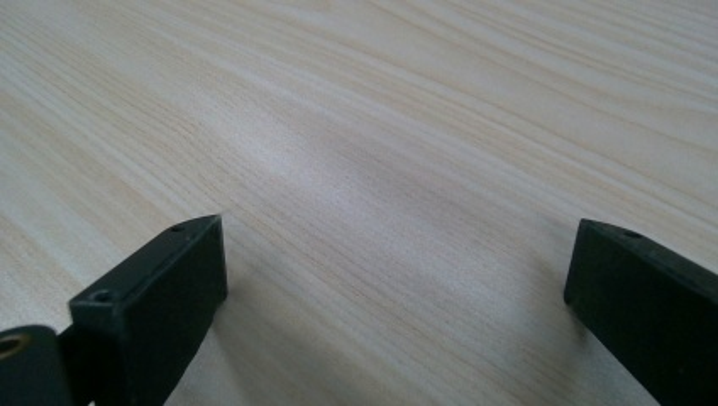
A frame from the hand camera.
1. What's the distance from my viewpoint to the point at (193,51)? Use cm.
Along the camera's viewing axis, the point at (193,51) is 14.3 centimeters out.
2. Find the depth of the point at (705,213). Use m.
The range from the camera to the point at (705,213) is 0.110 meters.
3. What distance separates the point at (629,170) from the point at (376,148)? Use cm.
distance from the point at (629,170) to the point at (376,148) is roughly 8.1 centimeters
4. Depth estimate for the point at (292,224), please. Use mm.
The point at (292,224) appears at a camera distance of 109 millimeters.
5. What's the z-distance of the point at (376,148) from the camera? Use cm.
The estimated depth of the point at (376,148) from the camera is 12.1 centimeters.
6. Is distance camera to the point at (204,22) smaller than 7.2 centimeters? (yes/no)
No.
